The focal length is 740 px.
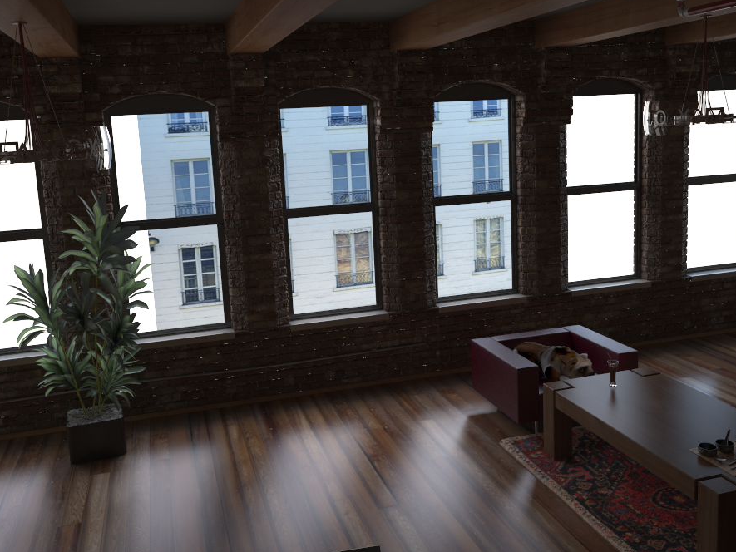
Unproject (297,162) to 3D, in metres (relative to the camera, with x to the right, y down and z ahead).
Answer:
(-0.66, -1.05, 6.77)

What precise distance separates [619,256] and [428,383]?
2.58 m

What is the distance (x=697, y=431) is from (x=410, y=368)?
3143 mm

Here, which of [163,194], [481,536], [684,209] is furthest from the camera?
[684,209]

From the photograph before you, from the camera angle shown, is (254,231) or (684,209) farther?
(684,209)

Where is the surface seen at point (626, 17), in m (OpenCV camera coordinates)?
(2.00, -2.01, 5.62)

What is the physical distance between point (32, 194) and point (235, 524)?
10.9ft

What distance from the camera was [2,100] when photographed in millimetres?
5770

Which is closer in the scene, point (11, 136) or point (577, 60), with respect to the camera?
point (11, 136)

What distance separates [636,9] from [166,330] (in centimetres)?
475

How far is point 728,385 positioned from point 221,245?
15.6ft

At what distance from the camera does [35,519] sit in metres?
4.97

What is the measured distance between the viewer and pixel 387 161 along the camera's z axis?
6.85 m

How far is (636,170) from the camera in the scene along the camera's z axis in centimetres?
779

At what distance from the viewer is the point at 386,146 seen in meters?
6.82

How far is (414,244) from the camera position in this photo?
7.04 meters

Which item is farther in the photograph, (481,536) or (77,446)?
(77,446)

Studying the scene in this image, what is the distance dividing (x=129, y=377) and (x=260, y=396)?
1226 mm

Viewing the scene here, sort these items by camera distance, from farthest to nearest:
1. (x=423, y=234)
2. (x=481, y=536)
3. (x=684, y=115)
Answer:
(x=423, y=234), (x=684, y=115), (x=481, y=536)

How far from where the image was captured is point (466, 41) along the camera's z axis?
6.77 meters

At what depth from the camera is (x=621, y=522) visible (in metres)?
4.58

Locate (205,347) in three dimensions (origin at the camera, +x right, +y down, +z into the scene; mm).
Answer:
(-1458, 636, 6657)

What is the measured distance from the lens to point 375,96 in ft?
21.7
